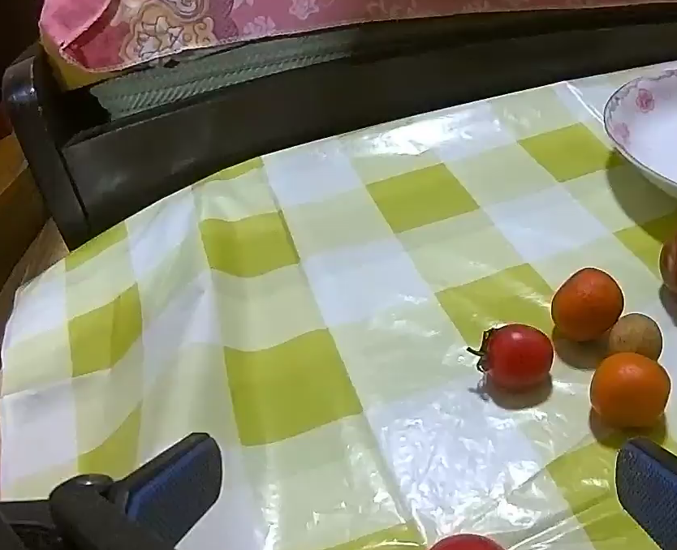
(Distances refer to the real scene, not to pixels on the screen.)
Operator: How far is the spot at pixel <451, 431> away from the spot at pixel <579, 517>?
Robot: Roughly 6.4 centimetres.
Operator: Could you estimate how far the spot at pixel <539, 40> is from the camera?
Robot: Roughly 42.5 centimetres.
Operator: Need to know if the spot at pixel <53, 478> is further from the camera than the spot at pixel <78, 137>. Answer yes or no.
Robot: No.
Operator: Work out how far the spot at pixel <434, 510> is from the camera's viewpoint.
Robot: Roughly 21.2 centimetres.
Operator: Which is more close to camera, the spot at pixel <451, 431> or the spot at pixel <472, 524>?
Robot: The spot at pixel <472, 524>.
Operator: Has the spot at pixel <579, 517> got more than 40 centimetres of space between it and the camera? Answer yes or no.
Robot: No.
Operator: How long would a straight line from the spot at pixel <53, 478> to the spot at pixel <78, 137> be?
Robot: Roughly 25.2 centimetres.
